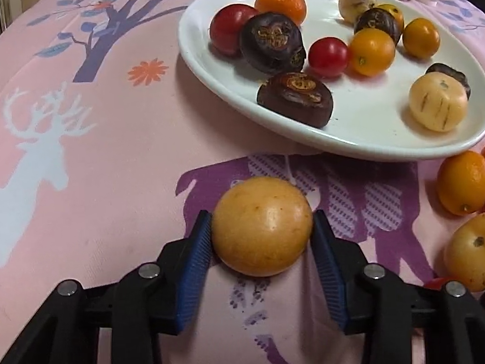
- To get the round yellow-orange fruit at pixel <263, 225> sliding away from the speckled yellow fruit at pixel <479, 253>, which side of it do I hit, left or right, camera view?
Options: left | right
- right
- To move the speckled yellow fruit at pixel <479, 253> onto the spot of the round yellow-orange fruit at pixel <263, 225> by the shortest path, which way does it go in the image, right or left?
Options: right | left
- left
